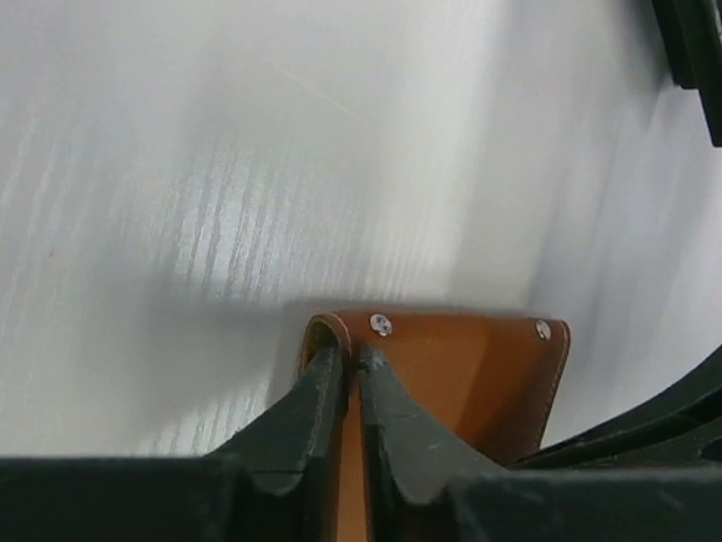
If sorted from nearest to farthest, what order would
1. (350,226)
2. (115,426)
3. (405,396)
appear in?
1. (405,396)
2. (115,426)
3. (350,226)

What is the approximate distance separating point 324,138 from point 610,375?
0.18 metres

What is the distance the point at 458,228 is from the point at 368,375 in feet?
0.25

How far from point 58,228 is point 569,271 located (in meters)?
0.18

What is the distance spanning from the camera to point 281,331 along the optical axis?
153 millimetres

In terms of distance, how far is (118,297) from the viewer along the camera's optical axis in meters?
0.13

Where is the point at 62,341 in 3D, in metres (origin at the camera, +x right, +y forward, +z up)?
(-0.064, 0.122, -0.015)

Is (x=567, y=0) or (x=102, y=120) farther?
(x=567, y=0)

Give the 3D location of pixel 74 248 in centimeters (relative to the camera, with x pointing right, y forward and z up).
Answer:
(-6.1, 12.0, 0.5)

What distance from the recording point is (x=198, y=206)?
134 millimetres

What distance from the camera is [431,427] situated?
3.60 inches

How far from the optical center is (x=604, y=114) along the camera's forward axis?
0.710 ft

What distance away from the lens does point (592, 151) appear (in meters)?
0.22

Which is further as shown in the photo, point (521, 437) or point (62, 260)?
point (521, 437)

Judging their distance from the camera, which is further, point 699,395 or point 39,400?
point 699,395

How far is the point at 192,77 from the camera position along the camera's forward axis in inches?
5.05

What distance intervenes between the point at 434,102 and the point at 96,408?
121 mm

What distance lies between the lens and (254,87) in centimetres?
13.7

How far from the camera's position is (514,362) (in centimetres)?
18.9

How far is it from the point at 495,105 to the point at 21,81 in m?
0.13

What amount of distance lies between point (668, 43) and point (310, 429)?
0.22 m

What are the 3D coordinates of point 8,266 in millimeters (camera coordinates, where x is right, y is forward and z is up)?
(-71, 113, 1)

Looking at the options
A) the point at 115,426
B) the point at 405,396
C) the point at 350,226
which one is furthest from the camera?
the point at 350,226
